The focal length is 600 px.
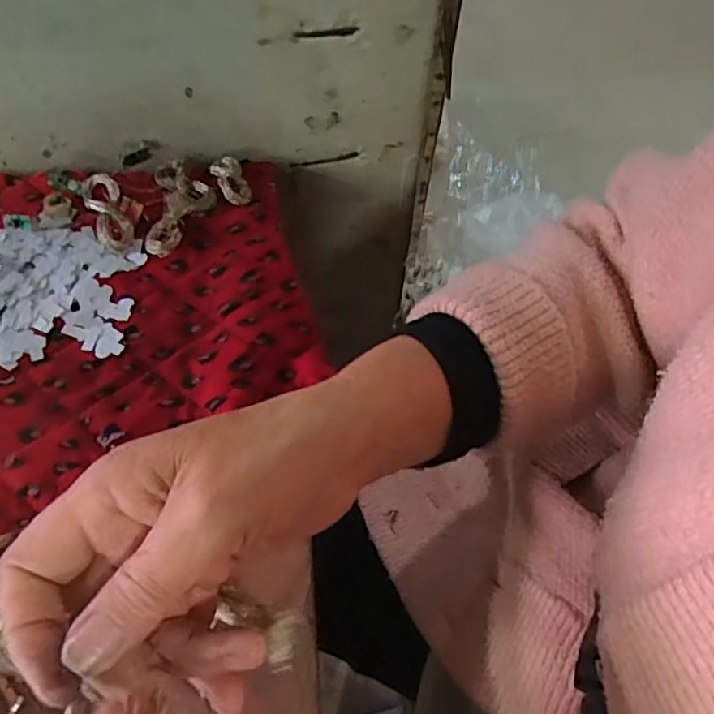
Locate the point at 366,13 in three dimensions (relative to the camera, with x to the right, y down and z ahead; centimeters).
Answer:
(0.6, -21.3, 37.1)

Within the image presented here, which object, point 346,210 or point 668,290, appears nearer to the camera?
point 668,290

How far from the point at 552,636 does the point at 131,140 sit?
0.421 m

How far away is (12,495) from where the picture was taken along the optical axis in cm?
31.6

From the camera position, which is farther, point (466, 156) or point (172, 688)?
point (466, 156)

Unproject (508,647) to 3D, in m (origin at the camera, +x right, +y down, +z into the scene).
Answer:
(0.085, 0.162, 0.334)

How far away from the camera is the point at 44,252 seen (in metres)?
0.397

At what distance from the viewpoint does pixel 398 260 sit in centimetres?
58.9

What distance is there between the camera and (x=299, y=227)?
0.539m

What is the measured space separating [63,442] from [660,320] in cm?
32.0

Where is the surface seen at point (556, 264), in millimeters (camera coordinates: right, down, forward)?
(102, -47, 307)

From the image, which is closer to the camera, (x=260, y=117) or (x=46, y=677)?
(x=46, y=677)

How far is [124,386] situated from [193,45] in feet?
0.727

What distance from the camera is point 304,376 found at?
0.352 meters

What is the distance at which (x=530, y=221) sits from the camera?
1157 millimetres

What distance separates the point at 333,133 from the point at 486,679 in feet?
1.234

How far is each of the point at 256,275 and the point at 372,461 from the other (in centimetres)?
18.8

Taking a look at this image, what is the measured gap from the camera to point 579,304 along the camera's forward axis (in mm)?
303

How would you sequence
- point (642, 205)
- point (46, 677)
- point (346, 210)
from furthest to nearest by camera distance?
point (346, 210)
point (642, 205)
point (46, 677)

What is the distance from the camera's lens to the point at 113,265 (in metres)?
0.396

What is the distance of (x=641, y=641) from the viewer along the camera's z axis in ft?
0.740

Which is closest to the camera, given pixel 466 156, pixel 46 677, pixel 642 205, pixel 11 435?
pixel 46 677

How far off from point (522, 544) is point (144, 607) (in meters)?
0.255
